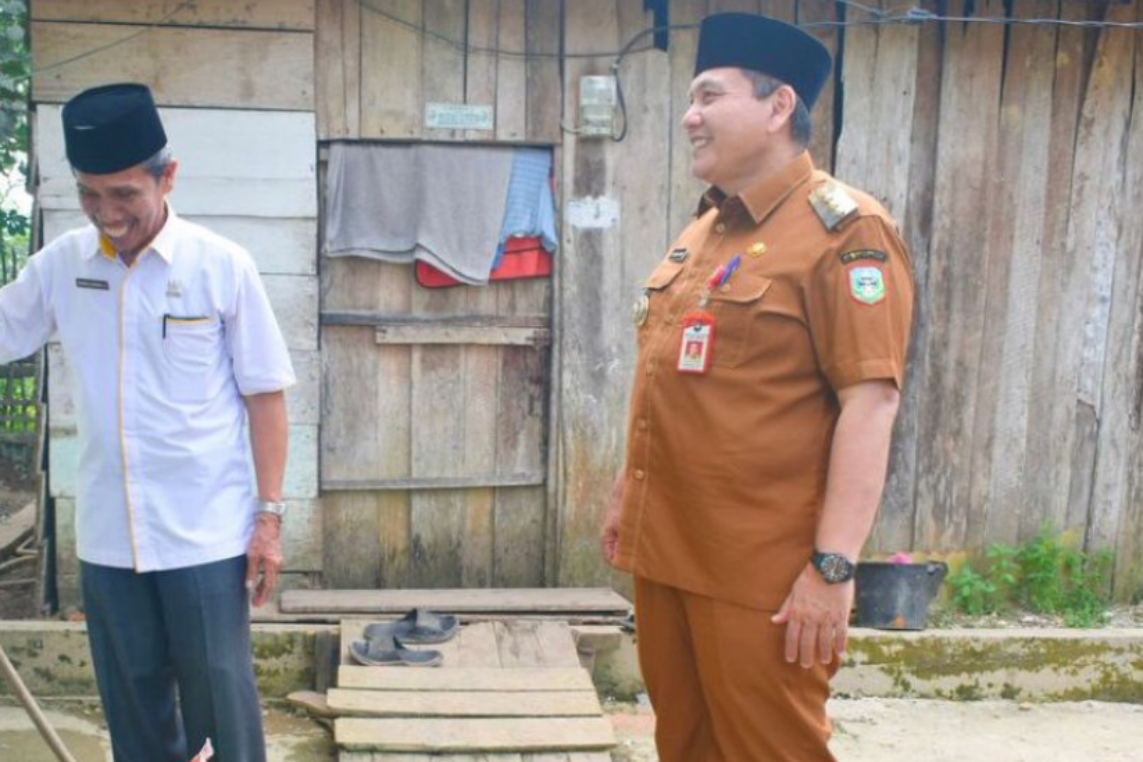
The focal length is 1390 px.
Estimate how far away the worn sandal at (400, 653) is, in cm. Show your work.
Edge pixels: (349, 650), (439, 653)
Actual span ≈ 36.7 cm
Span in pixels = √((439 - 349)² + (653 - 650)²) = 90 px
Depth = focal length × actual span / span in pixels = 1390 × 36.7 / 90 = 566.8 cm
